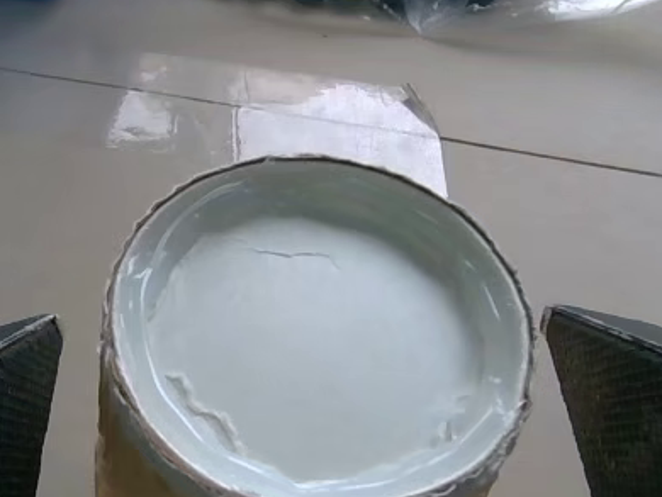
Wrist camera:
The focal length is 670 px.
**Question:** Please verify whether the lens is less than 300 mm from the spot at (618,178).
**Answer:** Yes

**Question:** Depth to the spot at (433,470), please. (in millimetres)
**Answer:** 70

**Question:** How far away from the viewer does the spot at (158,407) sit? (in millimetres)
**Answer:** 69

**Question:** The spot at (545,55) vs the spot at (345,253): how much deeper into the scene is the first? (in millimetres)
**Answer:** 204

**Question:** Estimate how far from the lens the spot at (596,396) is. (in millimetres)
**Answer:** 92

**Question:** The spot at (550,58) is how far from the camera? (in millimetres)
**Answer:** 296

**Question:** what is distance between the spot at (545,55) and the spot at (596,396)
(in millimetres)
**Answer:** 235

